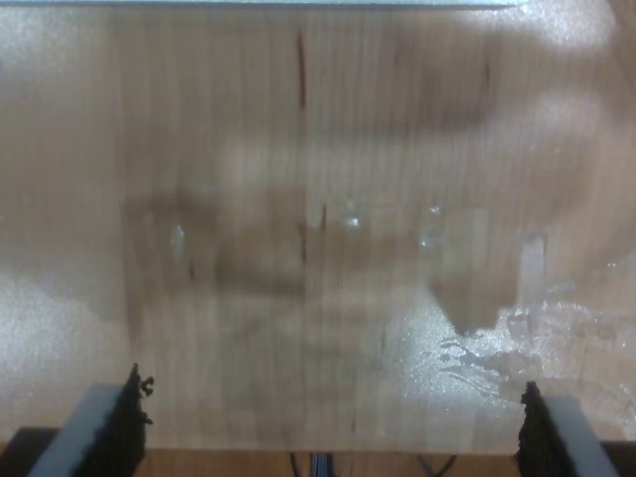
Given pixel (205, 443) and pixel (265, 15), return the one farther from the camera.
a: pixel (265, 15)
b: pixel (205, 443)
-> b
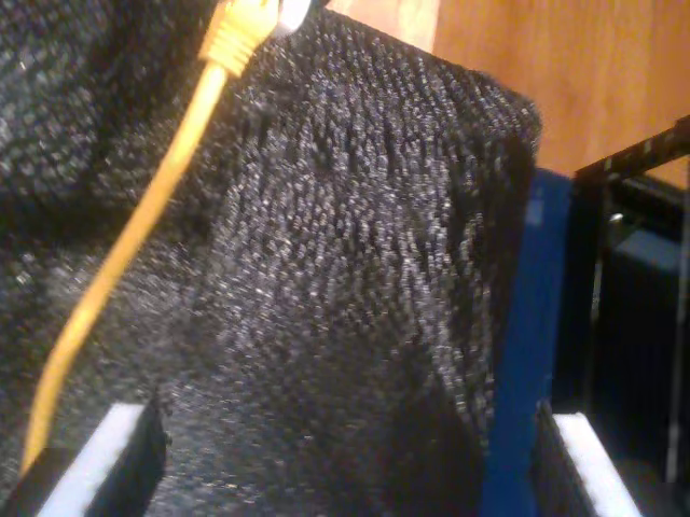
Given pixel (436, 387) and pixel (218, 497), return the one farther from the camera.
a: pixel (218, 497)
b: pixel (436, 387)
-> b
